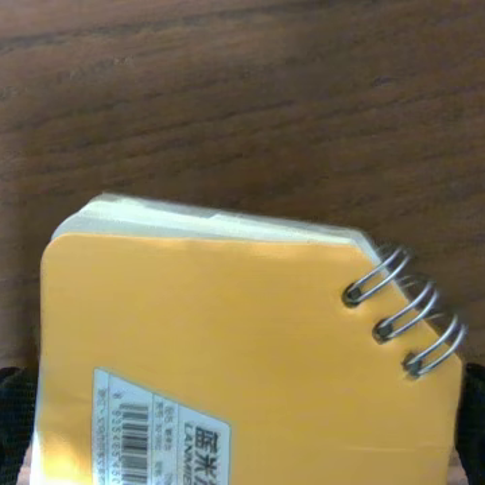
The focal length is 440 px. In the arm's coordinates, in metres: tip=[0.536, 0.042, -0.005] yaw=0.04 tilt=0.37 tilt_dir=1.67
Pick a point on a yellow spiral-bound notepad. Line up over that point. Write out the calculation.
Yellow spiral-bound notepad: at (231, 352)
Where the gripper would land: (237, 400)
Error right in the image ≈ 0.000 m
Error up in the image ≈ 0.016 m
Image right, in the arm's axes = (cos(yaw), sin(yaw)) = (cos(0.04), sin(0.04)) = (0.999, 0.040)
Image up, in the arm's axes = (-sin(yaw), cos(yaw)) = (-0.040, 0.999)
Move = error right × image right + error up × image up = 0.000 × (0.999, 0.040) + 0.016 × (-0.040, 0.999) = (-0.001, 0.016) m
Target = tip + move = (0.536, 0.042) + (-0.001, 0.016) = (0.535, 0.058) m
Distance to move = √((-0.001)² + 0.016²) = 0.016 m
Lined up already (within 0.02 m)? 0.016 < 0.02, so yes
